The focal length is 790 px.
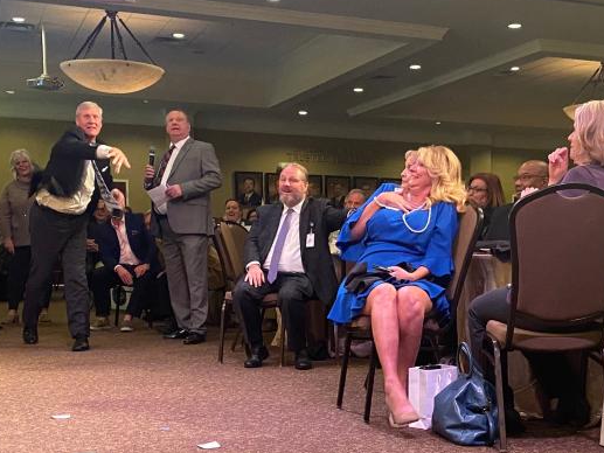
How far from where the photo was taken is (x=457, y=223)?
3.28 meters

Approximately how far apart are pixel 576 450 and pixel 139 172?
34.3 ft

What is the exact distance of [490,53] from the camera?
9263 mm

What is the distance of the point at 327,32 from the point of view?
8.06 metres

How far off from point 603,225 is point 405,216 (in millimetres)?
932

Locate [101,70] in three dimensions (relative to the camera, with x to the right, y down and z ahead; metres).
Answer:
(-1.54, -1.19, 6.17)

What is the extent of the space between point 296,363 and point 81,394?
1.30 metres

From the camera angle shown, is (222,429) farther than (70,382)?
No

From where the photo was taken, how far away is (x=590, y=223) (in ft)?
8.28

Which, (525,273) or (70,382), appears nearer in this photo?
(525,273)

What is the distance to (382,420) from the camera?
304 cm

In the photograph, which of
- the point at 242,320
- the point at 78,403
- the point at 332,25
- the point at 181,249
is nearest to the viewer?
the point at 78,403

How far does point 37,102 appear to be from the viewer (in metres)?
11.8

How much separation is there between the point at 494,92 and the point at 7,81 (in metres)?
7.17

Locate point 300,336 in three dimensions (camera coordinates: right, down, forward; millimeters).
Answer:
(-7, 630, 4451)

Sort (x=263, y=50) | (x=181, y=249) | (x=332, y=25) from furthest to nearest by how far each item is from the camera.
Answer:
(x=263, y=50) > (x=332, y=25) > (x=181, y=249)

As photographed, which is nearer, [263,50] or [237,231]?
[237,231]

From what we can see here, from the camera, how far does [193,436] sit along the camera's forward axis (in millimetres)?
2831

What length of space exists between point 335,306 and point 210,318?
3676mm

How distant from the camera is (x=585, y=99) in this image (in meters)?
12.1

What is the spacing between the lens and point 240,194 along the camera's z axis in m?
13.5

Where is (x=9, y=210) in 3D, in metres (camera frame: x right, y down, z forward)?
(-2.55, -0.13, 6.96)

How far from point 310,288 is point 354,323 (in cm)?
135
